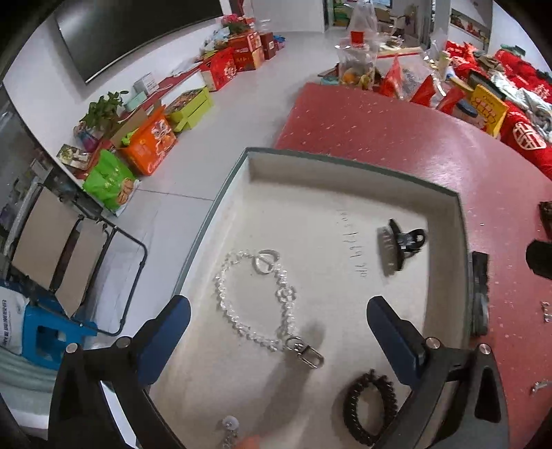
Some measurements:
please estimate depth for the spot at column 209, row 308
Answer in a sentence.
Relative to the camera, the spot at column 209, row 308 sits at a depth of 15.1cm.
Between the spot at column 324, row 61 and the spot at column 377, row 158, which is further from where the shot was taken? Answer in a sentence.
Ranking the spot at column 377, row 158 and the spot at column 324, row 61 by depth, the farther comes out as the spot at column 324, row 61.
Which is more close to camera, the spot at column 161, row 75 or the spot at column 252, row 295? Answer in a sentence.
The spot at column 161, row 75 and the spot at column 252, row 295 differ in depth, and the closer of them is the spot at column 252, row 295.
